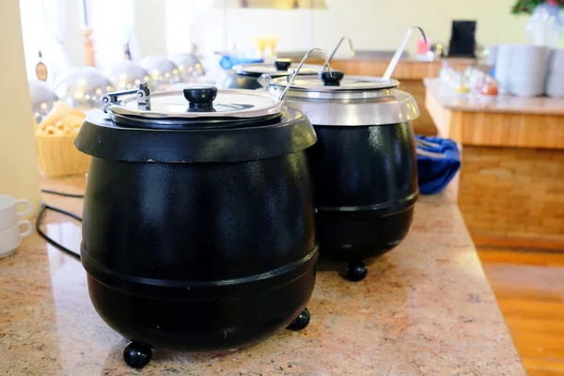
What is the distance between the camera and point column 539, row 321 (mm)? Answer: Point column 539, row 321 is at a depth of 2495 mm.
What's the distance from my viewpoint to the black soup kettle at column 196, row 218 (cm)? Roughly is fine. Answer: The black soup kettle at column 196, row 218 sits 111 cm from the camera.
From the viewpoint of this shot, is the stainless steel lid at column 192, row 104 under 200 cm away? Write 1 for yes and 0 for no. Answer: 1
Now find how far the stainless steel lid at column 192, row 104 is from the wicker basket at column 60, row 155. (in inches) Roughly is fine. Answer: The segment joining the wicker basket at column 60, row 155 and the stainless steel lid at column 192, row 104 has a length of 30 in.
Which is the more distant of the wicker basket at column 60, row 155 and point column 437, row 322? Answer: When the wicker basket at column 60, row 155 and point column 437, row 322 are compared by camera distance, the farther is the wicker basket at column 60, row 155.
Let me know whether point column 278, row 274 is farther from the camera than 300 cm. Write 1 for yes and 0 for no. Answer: 0
